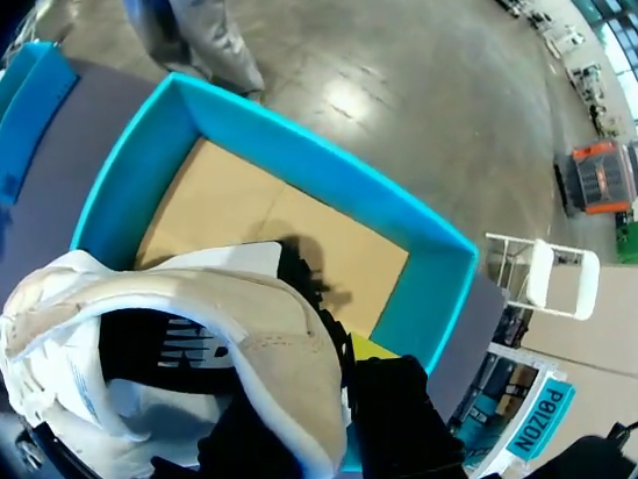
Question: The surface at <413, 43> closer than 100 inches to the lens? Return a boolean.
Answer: true

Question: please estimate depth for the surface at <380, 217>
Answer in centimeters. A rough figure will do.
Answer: 28 centimeters

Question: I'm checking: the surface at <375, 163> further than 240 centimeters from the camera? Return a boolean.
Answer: false

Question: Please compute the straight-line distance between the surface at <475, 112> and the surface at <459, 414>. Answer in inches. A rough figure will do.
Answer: 84 inches

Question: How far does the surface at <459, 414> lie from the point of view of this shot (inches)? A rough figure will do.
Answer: 36 inches

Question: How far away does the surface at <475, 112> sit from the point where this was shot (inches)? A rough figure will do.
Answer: 58 inches

